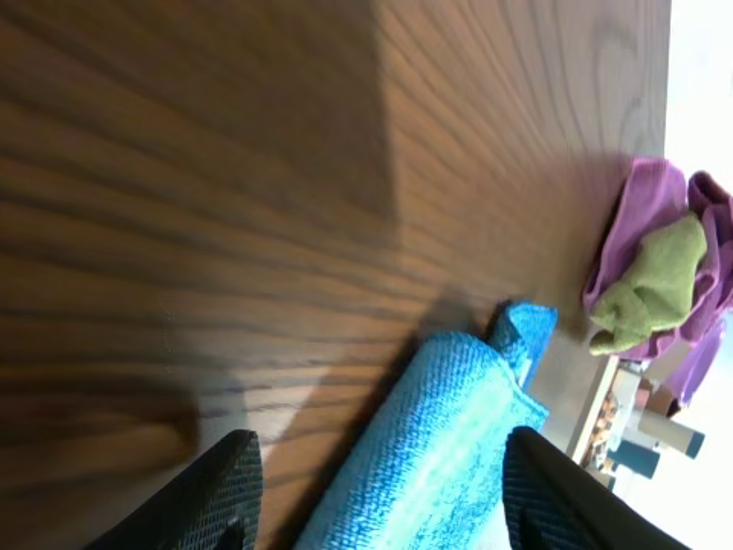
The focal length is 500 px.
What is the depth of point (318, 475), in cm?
13.7
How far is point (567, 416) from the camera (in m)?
0.676
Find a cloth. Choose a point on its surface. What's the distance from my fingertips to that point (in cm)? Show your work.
Where the fingertips would meet: at (368, 451), depth ≈ 9.5 cm
Cloth: at (642, 306), depth ≈ 39.9 cm
Forward = object depth - fingertip depth = 39.9 - 9.5 = 30.4 cm
Right of the fingertips ≈ 21.8 cm
Down from the fingertips ≈ -0.9 cm
Straight-line distance = √(forward² + right² + down²) = √(30.4² + 21.8² + (-0.9)²) = 37.4 cm
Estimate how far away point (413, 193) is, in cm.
13.0
